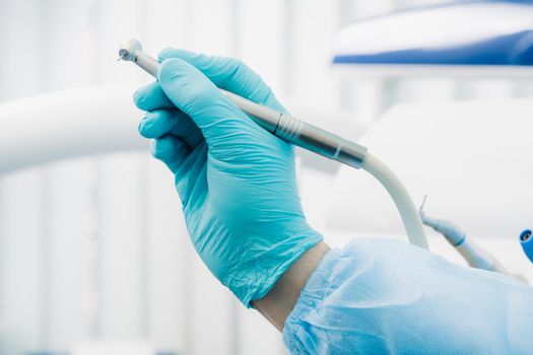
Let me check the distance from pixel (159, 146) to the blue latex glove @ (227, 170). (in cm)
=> Best guess: 5.1 cm.
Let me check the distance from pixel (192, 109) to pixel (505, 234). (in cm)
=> Best guess: 32.9 cm.
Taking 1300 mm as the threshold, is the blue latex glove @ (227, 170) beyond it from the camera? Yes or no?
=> no
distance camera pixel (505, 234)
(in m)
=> Roughly 0.721 m from the viewpoint.
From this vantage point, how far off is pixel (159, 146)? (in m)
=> That's 0.545 m.
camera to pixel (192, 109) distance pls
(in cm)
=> Looks like 51.5 cm.
